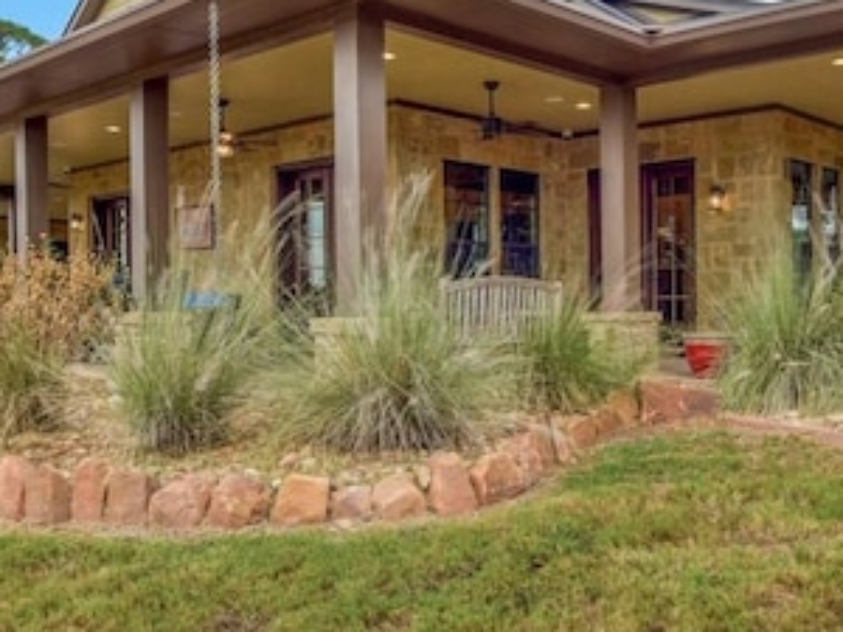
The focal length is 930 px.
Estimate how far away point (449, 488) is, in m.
3.63
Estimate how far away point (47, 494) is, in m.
3.72
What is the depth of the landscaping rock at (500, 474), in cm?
377.9
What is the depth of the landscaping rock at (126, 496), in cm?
367.4
